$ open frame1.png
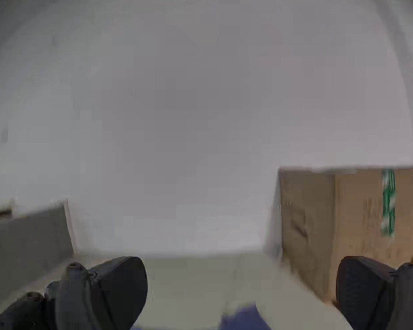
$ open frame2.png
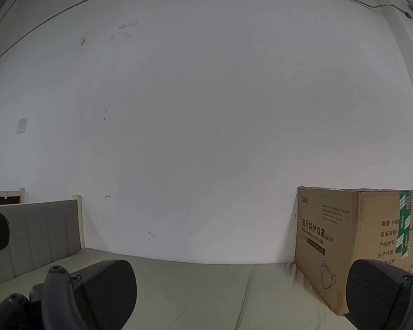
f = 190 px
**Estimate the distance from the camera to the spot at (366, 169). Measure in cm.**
Approx. 102.5 cm

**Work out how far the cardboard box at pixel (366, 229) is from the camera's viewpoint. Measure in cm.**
Approx. 45.5 cm

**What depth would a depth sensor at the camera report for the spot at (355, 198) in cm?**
Approx. 49.3 cm

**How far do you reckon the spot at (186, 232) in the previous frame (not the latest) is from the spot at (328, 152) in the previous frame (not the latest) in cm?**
Approx. 108.5 cm

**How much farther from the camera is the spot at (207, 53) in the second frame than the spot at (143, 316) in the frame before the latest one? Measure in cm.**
68.8 cm

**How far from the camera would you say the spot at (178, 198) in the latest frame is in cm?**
Approx. 115.9 cm

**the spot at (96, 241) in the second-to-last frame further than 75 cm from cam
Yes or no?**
Yes

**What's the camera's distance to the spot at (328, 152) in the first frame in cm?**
Approx. 108.4 cm

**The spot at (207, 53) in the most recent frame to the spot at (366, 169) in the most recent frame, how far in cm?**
Approx. 145.0 cm

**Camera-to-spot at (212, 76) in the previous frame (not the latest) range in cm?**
Approx. 113.5 cm

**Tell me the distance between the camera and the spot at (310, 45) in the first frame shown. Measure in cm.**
Approx. 107.6 cm

